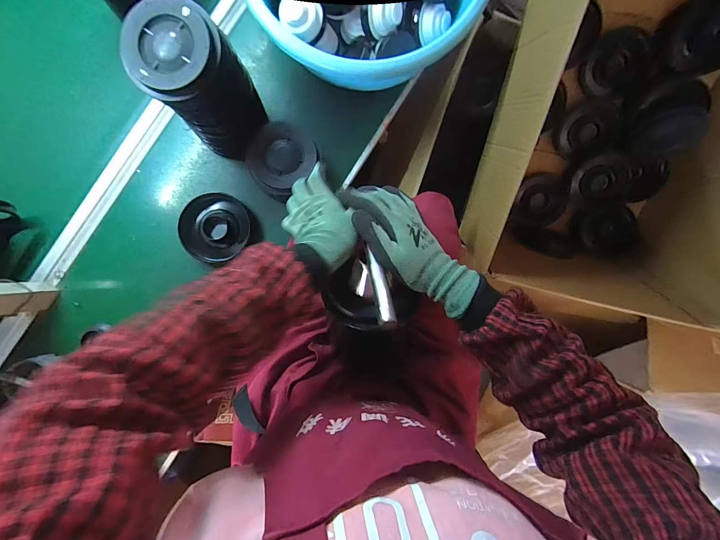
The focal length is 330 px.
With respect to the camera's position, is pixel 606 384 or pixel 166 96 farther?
pixel 166 96

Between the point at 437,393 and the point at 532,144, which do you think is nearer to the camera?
the point at 532,144

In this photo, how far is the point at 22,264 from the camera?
22.96 inches

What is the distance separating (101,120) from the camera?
593 mm

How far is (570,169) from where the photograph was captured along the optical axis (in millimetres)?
709

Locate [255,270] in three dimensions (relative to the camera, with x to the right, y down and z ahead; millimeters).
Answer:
(-97, 0, 303)

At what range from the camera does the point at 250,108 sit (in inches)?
20.00

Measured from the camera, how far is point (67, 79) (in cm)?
59.1

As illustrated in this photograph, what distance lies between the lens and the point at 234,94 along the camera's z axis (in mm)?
488

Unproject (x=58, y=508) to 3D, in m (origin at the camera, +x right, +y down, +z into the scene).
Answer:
(-0.145, 0.114, 0.157)

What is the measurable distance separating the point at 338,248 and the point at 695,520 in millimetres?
351

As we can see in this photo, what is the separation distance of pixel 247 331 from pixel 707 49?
2.863ft

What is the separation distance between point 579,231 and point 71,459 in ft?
2.920

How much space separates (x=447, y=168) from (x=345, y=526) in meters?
0.706

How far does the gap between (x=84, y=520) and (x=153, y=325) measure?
0.405 ft

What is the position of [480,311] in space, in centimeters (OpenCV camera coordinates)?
(13.9, 4.7, 37.4)

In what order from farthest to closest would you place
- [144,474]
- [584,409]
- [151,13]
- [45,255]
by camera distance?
[45,255] > [151,13] > [584,409] > [144,474]

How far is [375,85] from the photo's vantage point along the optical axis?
528 millimetres

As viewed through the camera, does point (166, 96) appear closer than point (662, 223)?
Yes

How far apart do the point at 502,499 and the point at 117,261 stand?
0.669m

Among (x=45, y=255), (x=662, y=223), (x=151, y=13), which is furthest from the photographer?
(x=662, y=223)

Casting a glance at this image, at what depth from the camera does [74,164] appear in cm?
59.4

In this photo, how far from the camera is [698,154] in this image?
0.696 metres
